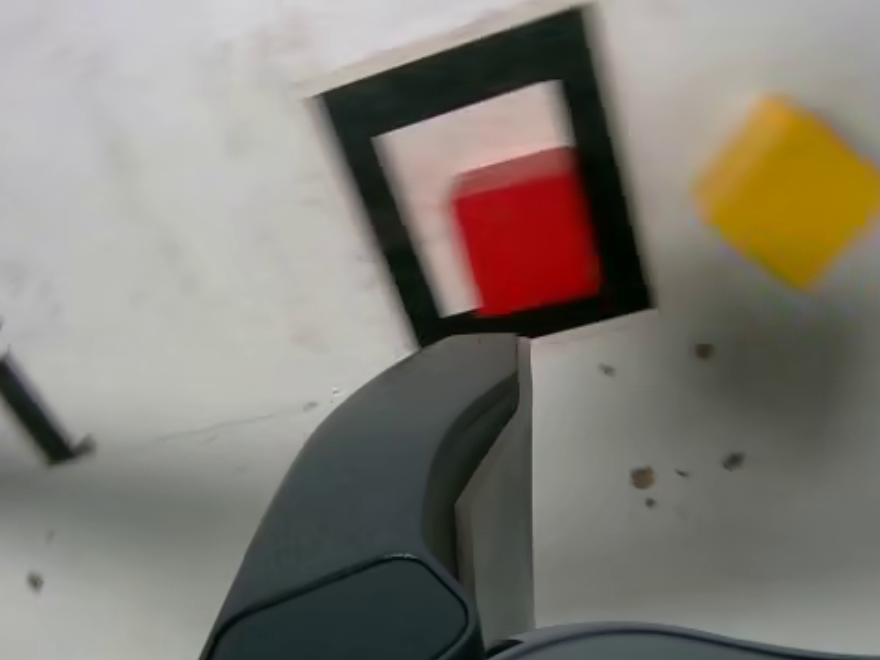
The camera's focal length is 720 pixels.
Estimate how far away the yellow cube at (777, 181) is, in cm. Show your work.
Actual span: about 5.9 cm
Opposite edges: (720, 132), (851, 246)
Apparent span = sqrt((851 - 720)^2 + (246 - 132)^2) = 174 px
Distance = focal length * actual span / apparent span = 720 * 5.9 / 174 = 24.4 cm
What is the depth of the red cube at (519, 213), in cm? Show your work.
Actual span: about 5.0 cm
Opposite edges: (506, 161), (543, 306)
Apparent span = sqrt((543 - 506)^2 + (306 - 161)^2) = 150 px
Distance = focal length * actual span / apparent span = 720 * 5.0 / 150 = 24.0 cm
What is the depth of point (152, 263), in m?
0.280
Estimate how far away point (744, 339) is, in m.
0.282
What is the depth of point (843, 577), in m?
0.340
